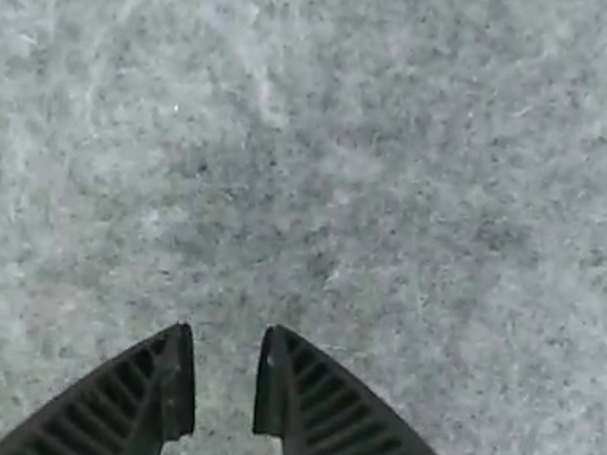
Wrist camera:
Query: How far from the camera would you say pixel (114, 127) is in cm? Leave out the unit.
Result: 14.3
Query: How far from the camera would you say pixel (511, 308) is in cm? Leave out the unit.
Result: 16.2
Query: How far from the camera would you say pixel (484, 221) is in cm? Leave out the unit.
Result: 15.9
Query: How far from the camera would you say pixel (524, 2) is in cm? Leave out the unit.
Result: 15.8
Query: How far from the camera would you say pixel (302, 158) is in cm? Leave out the unit.
Result: 15.1
Query: How far from the camera would you say pixel (149, 312) is in cm? Leave out the unit.
Result: 14.6
